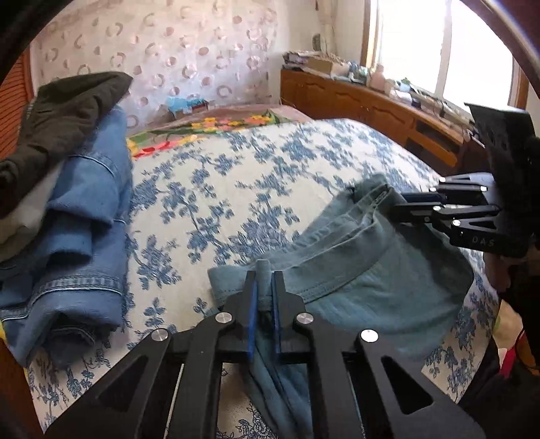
Estimate how far from the lens the blue floral cover at (x=253, y=189) is. Measure in centimetres. A rough figure will do. Leave out the unit.

23

Tell me if the wooden cabinet at (x=371, y=108) is nearer to the camera than 50 cm. Write 1 for yes and 0 for no.

0

When you look at this picture and think about how far things are from the camera, which would you say is nearer, the spot at (x=338, y=342) or the spot at (x=257, y=133)?

spot at (x=338, y=342)

